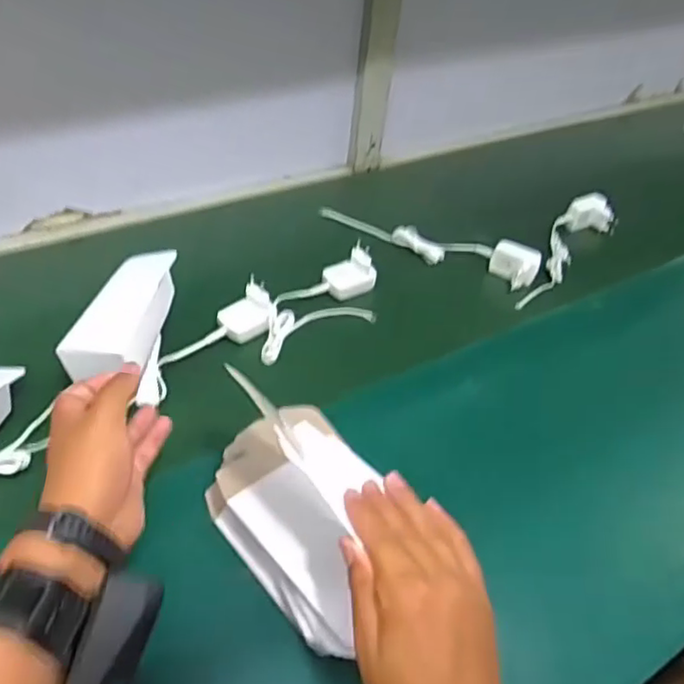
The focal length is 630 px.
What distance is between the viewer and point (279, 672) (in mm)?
463

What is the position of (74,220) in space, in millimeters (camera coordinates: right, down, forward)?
(-361, -164, 848)

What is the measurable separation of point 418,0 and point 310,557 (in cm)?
172.5

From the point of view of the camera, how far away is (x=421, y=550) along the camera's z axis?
365 mm

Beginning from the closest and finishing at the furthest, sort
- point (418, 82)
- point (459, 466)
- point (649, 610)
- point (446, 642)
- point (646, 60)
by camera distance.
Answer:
1. point (446, 642)
2. point (649, 610)
3. point (459, 466)
4. point (646, 60)
5. point (418, 82)

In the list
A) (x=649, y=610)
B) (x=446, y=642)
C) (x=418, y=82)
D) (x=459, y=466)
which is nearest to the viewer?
(x=446, y=642)

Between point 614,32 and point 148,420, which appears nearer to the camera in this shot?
point 148,420

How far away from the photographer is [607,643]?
1.628 ft

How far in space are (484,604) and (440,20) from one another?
175.0cm

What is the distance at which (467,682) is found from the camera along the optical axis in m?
0.325

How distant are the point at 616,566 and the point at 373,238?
530 millimetres

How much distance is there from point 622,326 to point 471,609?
53.8 centimetres

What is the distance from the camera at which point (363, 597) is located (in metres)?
0.356

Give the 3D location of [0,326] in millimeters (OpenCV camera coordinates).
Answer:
(-513, -23, 944)

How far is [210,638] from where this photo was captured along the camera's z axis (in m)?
0.474

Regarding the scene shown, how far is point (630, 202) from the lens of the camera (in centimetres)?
136.3

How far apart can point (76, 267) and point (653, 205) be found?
1140mm

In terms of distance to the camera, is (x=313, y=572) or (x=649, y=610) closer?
(x=313, y=572)

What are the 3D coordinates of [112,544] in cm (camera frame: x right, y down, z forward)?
(-13.7, 12.1, 37.4)

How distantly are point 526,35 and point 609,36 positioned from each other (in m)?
0.216

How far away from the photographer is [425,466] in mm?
638

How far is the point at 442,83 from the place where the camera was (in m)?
1.783

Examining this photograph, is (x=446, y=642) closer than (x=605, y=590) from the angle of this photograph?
Yes
